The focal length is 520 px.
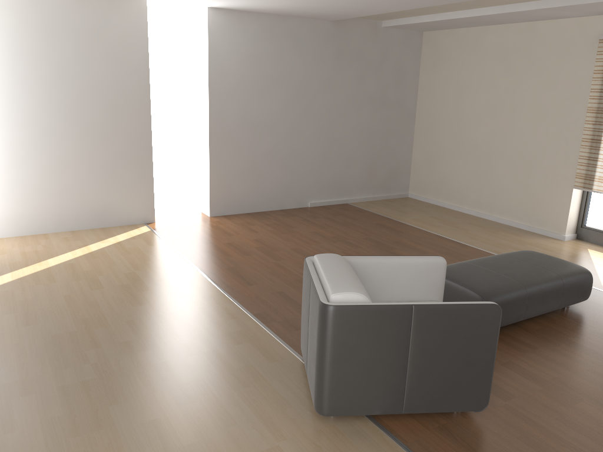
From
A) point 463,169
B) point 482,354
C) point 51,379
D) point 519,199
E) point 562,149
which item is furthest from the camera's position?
point 463,169

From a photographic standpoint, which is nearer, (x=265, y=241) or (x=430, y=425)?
(x=430, y=425)

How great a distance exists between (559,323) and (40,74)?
5330mm

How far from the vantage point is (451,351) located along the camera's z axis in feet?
8.57

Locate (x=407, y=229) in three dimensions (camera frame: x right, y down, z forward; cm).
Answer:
(131, 4, 645)

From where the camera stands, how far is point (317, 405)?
264 centimetres

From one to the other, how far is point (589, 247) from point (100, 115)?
5.69 meters

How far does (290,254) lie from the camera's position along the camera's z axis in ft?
17.5

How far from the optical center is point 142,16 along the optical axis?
5711 mm

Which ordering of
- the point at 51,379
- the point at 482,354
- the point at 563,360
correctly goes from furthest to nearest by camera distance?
the point at 563,360, the point at 51,379, the point at 482,354

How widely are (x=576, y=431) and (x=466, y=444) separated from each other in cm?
62

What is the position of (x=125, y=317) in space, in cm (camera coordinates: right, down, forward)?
(-127, 66, 377)

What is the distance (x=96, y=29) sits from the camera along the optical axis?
5.51m

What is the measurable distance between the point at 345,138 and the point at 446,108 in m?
1.53

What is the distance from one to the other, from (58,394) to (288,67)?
5.07 meters

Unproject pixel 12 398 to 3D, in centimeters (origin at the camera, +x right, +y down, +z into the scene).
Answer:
(-154, 92, 278)

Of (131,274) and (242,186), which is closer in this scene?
(131,274)

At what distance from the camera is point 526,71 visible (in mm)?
6409

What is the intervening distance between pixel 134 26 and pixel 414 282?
4319mm

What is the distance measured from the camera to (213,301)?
4.11 meters

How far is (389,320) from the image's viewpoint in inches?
99.6

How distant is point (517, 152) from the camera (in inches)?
261

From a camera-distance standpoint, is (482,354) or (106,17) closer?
(482,354)
